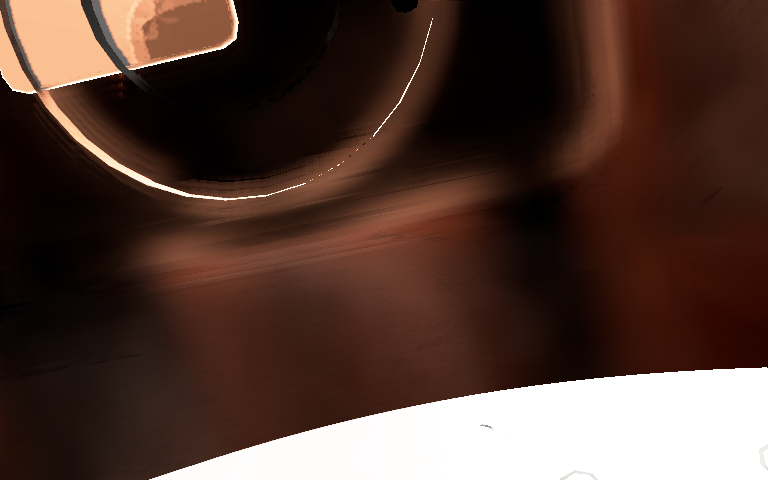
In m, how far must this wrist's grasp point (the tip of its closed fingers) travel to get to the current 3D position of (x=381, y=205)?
0.102

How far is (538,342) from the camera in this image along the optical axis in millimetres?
23

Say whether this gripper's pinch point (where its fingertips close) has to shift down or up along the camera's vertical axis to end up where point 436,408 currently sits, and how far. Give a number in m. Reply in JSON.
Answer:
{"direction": "down", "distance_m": 0.017}

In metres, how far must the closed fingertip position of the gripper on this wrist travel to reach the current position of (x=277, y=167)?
0.099

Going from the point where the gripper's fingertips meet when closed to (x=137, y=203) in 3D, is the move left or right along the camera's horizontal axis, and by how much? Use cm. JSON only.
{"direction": "left", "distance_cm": 2.5}

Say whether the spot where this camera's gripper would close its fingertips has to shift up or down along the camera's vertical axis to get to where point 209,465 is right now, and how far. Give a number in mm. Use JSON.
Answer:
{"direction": "down", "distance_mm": 22}

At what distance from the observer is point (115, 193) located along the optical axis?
63 mm

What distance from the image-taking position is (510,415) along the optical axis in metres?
0.096

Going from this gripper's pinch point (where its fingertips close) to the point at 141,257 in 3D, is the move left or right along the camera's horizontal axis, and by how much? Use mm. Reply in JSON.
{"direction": "left", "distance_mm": 23}

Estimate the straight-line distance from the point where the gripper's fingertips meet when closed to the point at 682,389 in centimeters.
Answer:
15.6

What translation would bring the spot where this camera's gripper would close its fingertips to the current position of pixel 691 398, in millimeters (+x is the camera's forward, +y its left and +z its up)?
(90, -124, -67)

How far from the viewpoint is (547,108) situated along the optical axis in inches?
2.25

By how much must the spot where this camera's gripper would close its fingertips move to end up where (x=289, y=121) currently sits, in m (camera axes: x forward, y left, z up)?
(-0.099, 0.009, 0.008)

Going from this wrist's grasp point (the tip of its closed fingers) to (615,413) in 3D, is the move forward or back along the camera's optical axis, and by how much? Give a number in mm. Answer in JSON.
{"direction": "back", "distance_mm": 74}

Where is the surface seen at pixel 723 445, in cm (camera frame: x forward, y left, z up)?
(6.6, -3.6, -2.2)

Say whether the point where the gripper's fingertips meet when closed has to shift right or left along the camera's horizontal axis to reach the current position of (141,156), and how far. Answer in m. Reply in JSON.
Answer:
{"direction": "left", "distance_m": 0.024}

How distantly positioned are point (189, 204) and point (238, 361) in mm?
37

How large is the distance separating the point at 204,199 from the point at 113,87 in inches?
0.55

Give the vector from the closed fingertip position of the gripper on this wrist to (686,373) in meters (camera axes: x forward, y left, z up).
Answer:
(0.079, -0.117, -0.055)
